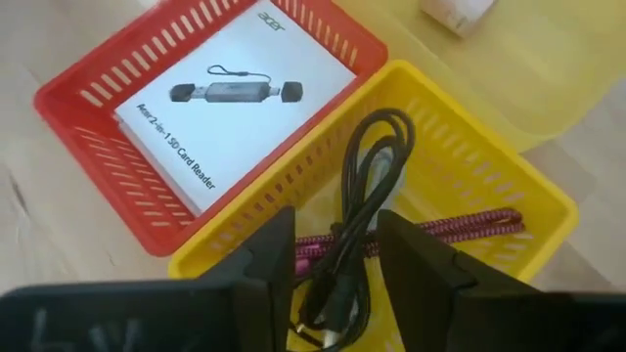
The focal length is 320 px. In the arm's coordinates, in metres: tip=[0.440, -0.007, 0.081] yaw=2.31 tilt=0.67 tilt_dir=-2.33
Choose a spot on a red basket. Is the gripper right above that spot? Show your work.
Red basket: pixel (76, 101)
Going straight down, the gripper lands at: (339, 245)
Gap right in the image ≈ -0.144 m
Gap up in the image ≈ 0.076 m
Image right, in the arm's axes = (cos(yaw), sin(yaw)) = (cos(2.31), sin(2.31)) = (-0.674, 0.739)
Image up, in the arm's axes = (-sin(yaw), cos(yaw)) = (-0.739, -0.674)
Move = gap right * image right + gap up * image up = -0.144 * (-0.674, 0.739) + 0.076 * (-0.739, -0.674) = (0.041, -0.158) m
Target = tip + move = (0.440, -0.007) + (0.041, -0.158) = (0.481, -0.165) m
Distance to move = sqrt(0.041^2 + (-0.158)^2) = 0.163 m
Lined up (within 0.02 m)? 0.163 >= 0.02, so no
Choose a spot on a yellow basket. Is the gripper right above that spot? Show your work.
Yellow basket: pixel (470, 176)
Going straight down, the gripper lands at: (339, 245)
Gap right in the image ≈ 0.077 m
Gap up in the image ≈ 0.040 m
Image right, in the arm's axes = (cos(yaw), sin(yaw)) = (cos(2.31), sin(2.31)) = (-0.674, 0.739)
Image up, in the arm's axes = (-sin(yaw), cos(yaw)) = (-0.739, -0.674)
Move = gap right * image right + gap up * image up = 0.077 * (-0.674, 0.739) + 0.040 * (-0.739, -0.674) = (-0.081, 0.030) m
Target = tip + move = (0.440, -0.007) + (-0.081, 0.030) = (0.359, 0.023) m
Distance to move = sqrt((-0.081)^2 + 0.030^2) = 0.086 m
Lined up (within 0.02 m)? 0.086 >= 0.02, so no
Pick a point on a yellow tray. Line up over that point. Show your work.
Yellow tray: pixel (529, 72)
Going straight down, the gripper lands at: (339, 245)
Gap right in the image ≈ 0.142 m
Gap up in the image ≈ 0.126 m
Image right, in the arm's axes = (cos(yaw), sin(yaw)) = (cos(2.31), sin(2.31)) = (-0.674, 0.739)
Image up, in the arm's axes = (-sin(yaw), cos(yaw)) = (-0.739, -0.674)
Move = gap right * image right + gap up * image up = 0.142 * (-0.674, 0.739) + 0.126 * (-0.739, -0.674) = (-0.189, 0.020) m
Target = tip + move = (0.440, -0.007) + (-0.189, 0.020) = (0.251, 0.013) m
Distance to move = sqrt((-0.189)^2 + 0.020^2) = 0.190 m
Lined up already (within 0.02 m)? 0.190 >= 0.02, so no
